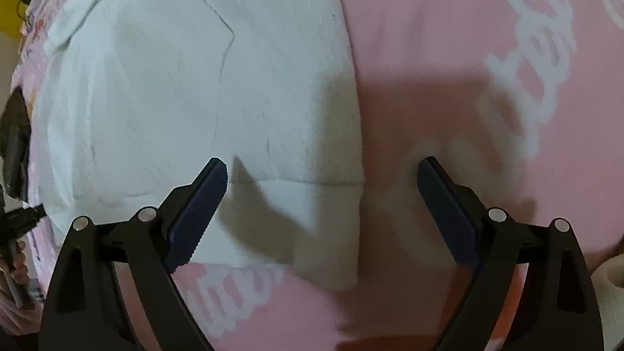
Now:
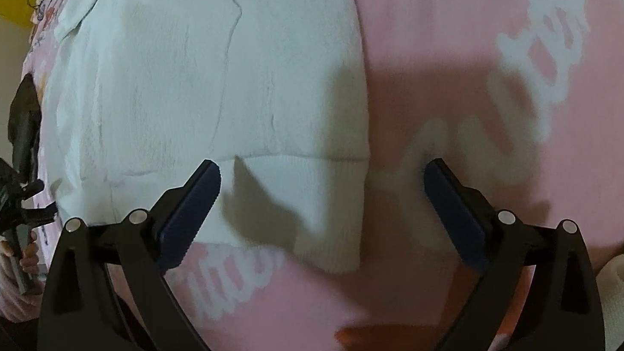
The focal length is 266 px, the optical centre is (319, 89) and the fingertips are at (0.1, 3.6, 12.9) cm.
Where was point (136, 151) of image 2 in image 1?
[130, 171]
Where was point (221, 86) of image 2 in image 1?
[215, 111]
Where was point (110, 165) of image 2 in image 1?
[103, 185]
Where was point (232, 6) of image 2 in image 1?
[224, 30]
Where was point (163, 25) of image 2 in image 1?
[155, 46]
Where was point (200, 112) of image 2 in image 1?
[194, 135]
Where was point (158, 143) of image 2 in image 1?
[153, 165]
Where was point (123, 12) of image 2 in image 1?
[115, 29]
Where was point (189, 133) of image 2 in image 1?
[184, 156]
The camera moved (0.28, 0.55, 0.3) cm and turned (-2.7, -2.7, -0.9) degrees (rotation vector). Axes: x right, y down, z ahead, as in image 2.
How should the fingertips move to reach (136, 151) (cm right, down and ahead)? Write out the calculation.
In image 1: (130, 171)
Lens distortion: too large to triangulate
Depth ≈ 15.4 cm
Right of the camera ≈ -13.2 cm
Down from the camera ≈ 4.4 cm
Offset = (right, down, depth) - fingertips = (-13.2, 4.4, 15.4) - (0.1, 3.6, 12.9) = (-13.3, 0.8, 2.5) cm
If I closed now, would that point be between the fingertips? no
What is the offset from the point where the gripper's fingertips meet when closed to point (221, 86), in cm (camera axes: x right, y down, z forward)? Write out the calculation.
In image 1: (215, 111)
Lens distortion: small
Without the rotation = (215, 111) rotated by (2.7, 2.7, 0.9) degrees = (229, 97)
Parallax in y = 97 - 86 = 11 px
Pixels from centre = 97 - 89 = 8 px
Depth = (focal length · move down - pixels from centre · move ahead) / parallax = (266 · 0.55 - 8 · 0.3) / 11 = (146.3 - 2.4) / 11 = 143.9 / 11 = 13.1 cm
Right of the camera ≈ -5.1 cm
Down from the camera ≈ -0.2 cm
Offset = (right, down, depth) - fingertips = (-5.1, -0.2, 13.1) - (0.1, 3.6, 12.9) = (-5.2, -3.8, 0.2) cm
If I closed now, would that point be between the fingertips? no
